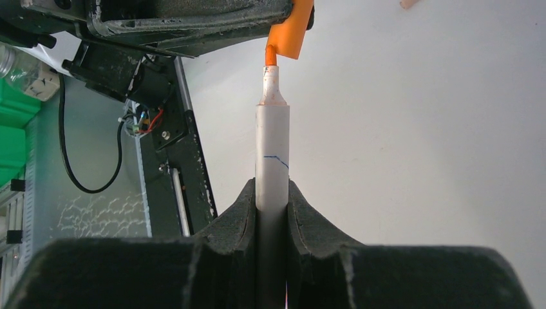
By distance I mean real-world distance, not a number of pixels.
(1) I want to know how far pixel (530, 54) is from pixel (296, 123).
Solution: Around 24.4 centimetres.
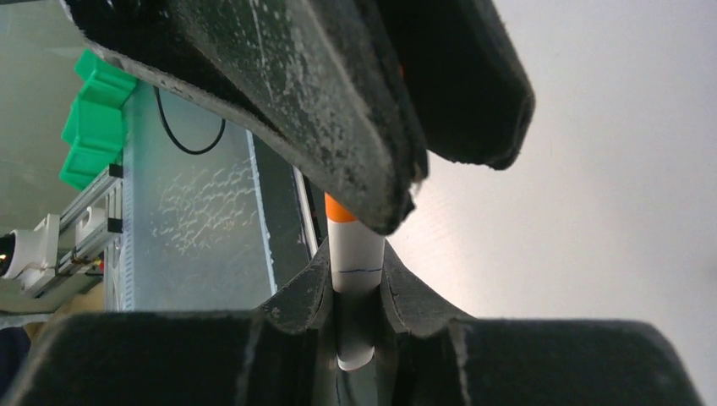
(2) I want to know how far pixel (596, 211) is from pixel (211, 194).
Solution: Around 47.8 centimetres.
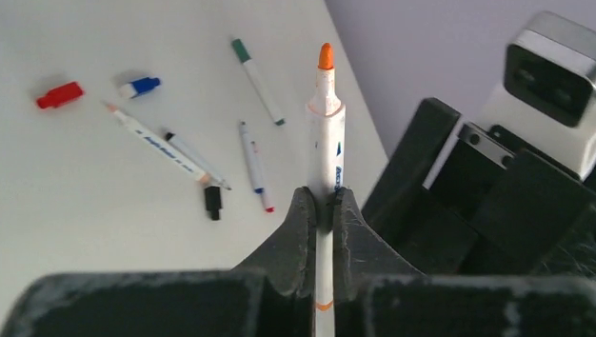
(3) I want to know how far pixel (486, 117) is from pixel (231, 73).
Solution: Around 35.4 centimetres.
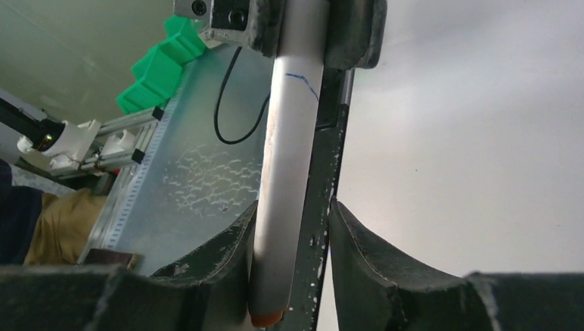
(4) I want to know how far pixel (291, 317) is from pixel (149, 188).
Solution: Around 44.3 centimetres.
